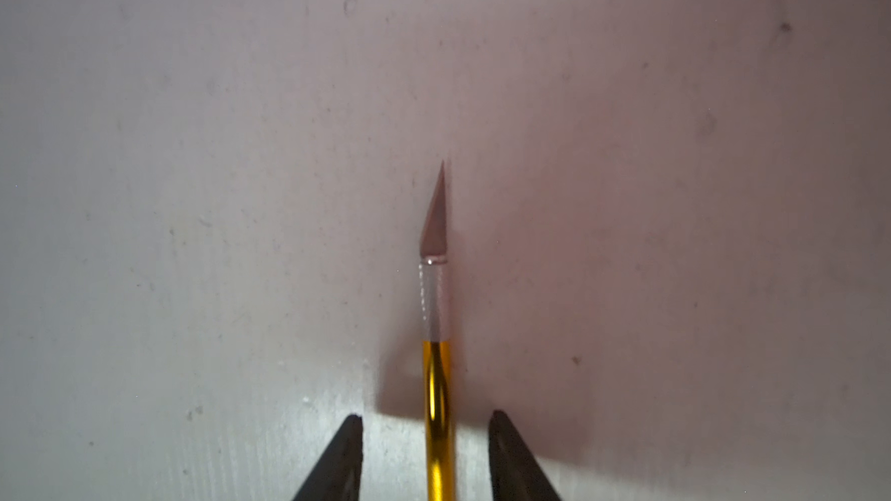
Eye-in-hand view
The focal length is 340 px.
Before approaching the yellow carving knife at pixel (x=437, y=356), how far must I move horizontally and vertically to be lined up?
0.1 in to the right, then 0.7 in up
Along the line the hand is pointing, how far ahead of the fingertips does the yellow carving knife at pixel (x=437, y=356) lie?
0.4 in
